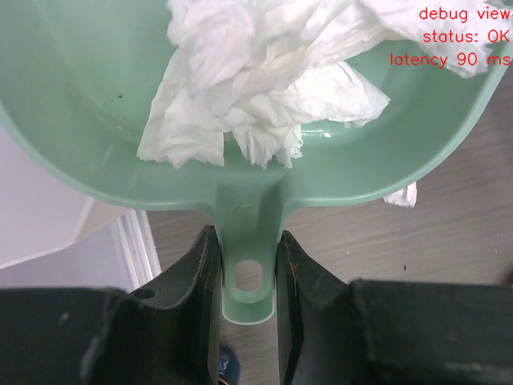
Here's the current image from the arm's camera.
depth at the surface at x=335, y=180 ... 11.3 cm.
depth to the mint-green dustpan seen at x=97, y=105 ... 11.2 cm.
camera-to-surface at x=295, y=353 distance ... 7.4 cm.
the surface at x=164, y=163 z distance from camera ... 12.0 cm.
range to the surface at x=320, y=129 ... 12.3 cm.
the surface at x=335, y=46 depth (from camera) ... 10.2 cm.
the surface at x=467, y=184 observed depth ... 42.6 cm.
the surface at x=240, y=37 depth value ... 9.8 cm.
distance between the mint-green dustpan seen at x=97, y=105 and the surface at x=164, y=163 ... 3.1 cm.
